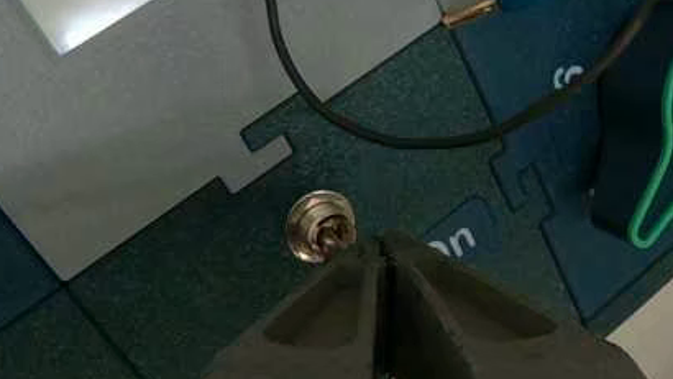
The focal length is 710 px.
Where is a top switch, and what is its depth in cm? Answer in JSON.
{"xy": [320, 225], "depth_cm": 16.3}
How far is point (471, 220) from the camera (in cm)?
18.3
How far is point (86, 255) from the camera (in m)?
0.145
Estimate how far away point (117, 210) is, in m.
0.145
